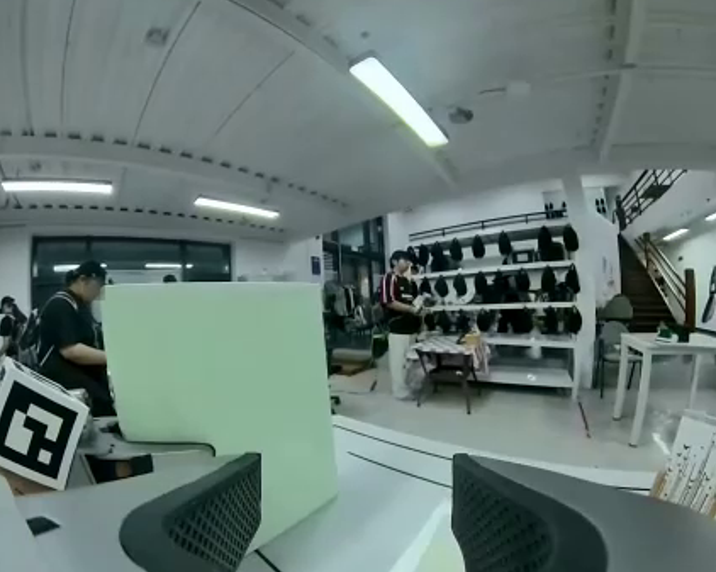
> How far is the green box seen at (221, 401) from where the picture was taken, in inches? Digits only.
8.9
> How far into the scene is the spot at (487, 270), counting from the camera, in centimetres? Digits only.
267.1
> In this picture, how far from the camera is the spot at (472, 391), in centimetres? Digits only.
263.3
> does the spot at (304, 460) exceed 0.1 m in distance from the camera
yep
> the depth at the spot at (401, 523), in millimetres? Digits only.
246
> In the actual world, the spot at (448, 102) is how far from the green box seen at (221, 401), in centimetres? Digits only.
278.5
